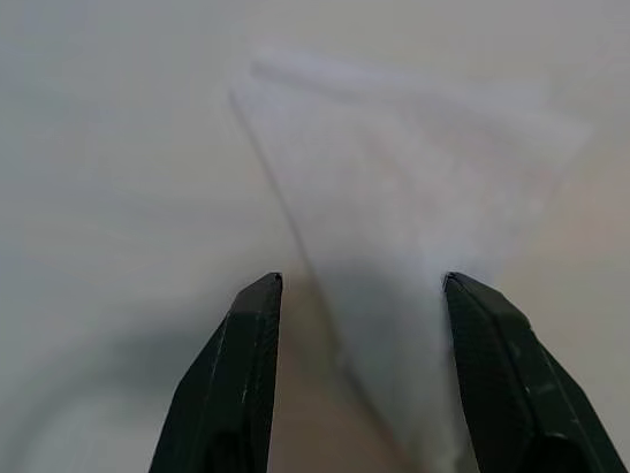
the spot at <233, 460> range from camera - 6.4 centimeters
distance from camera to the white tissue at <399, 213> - 10.7 centimeters
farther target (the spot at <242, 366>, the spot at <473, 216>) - the spot at <473, 216>
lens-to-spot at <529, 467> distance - 6.8 centimeters
